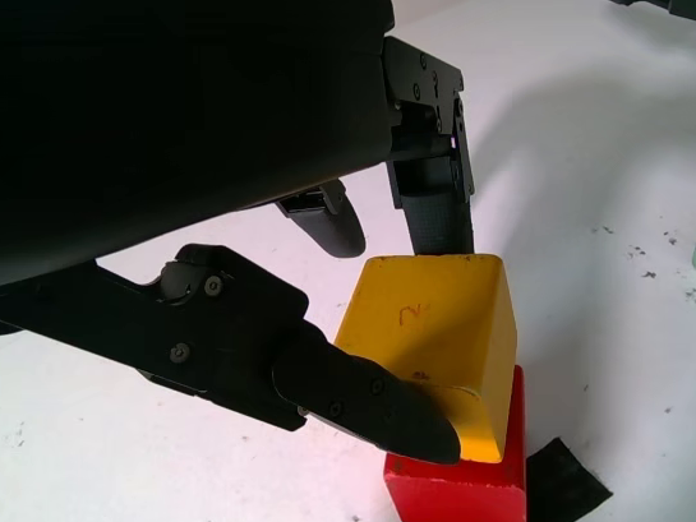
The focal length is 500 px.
Please give distance of the surface at (350, 462) from the surface at (687, 426). Measure in centimeters. Round it.
Answer:
Roughly 14 cm
Please give distance of the surface at (607, 225) from the surface at (630, 447). Measure in centimeters. Round it.
Answer:
Roughly 12 cm
Please give distance of the surface at (279, 502) from the surface at (128, 416). Measure in centimeters. Round it.
Answer:
Roughly 10 cm
